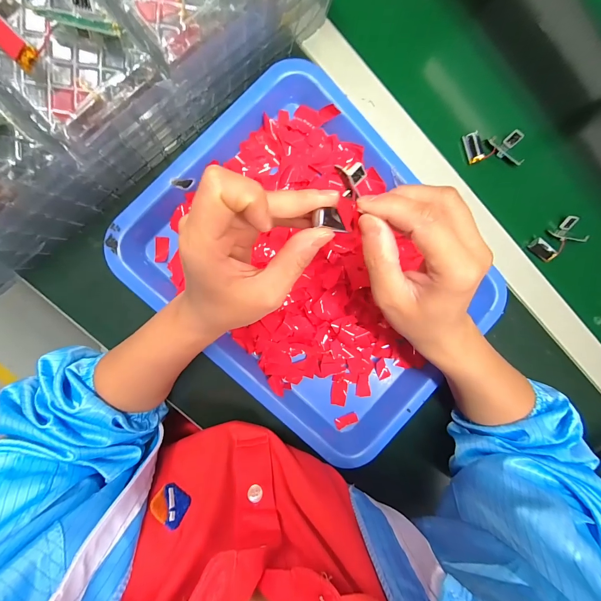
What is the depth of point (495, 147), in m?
0.326
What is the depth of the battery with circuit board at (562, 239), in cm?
35.6
